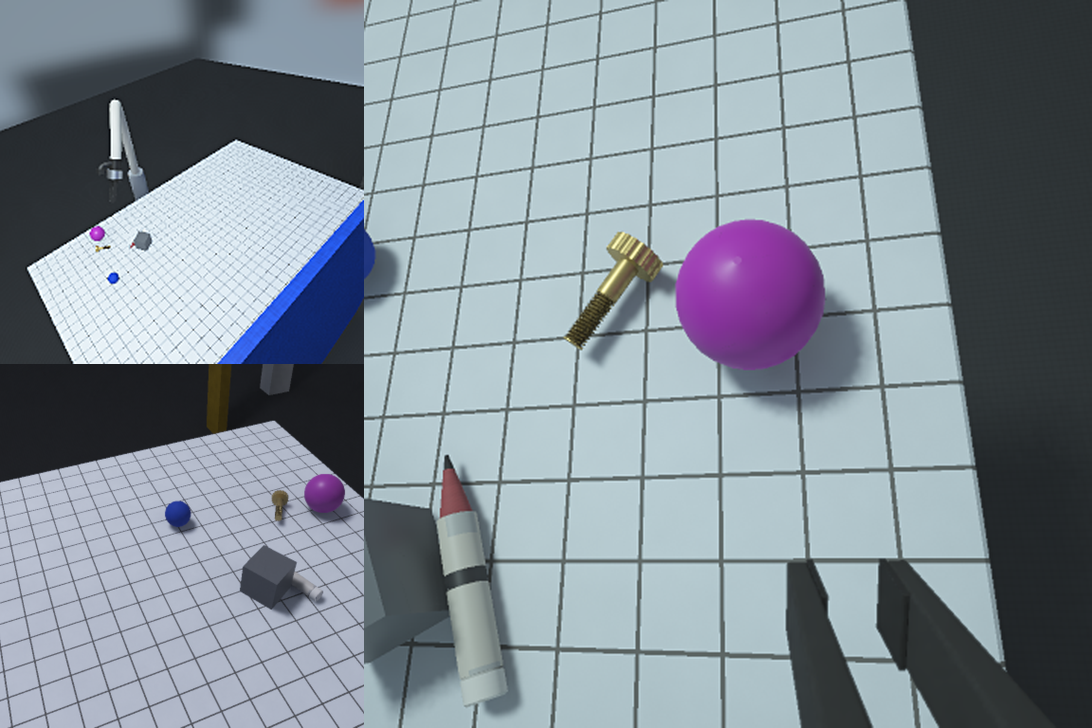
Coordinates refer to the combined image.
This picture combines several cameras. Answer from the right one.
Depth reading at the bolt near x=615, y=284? About 30.0cm
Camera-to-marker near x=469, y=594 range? About 26.5cm
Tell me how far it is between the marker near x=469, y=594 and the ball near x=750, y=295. About 18.2cm
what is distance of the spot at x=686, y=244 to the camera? About 32.2cm
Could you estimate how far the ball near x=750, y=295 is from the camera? About 23.7cm
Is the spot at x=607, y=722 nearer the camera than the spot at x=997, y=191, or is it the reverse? The spot at x=607, y=722
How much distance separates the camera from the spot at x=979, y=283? About 121.0cm
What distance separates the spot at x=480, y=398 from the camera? About 31.5cm
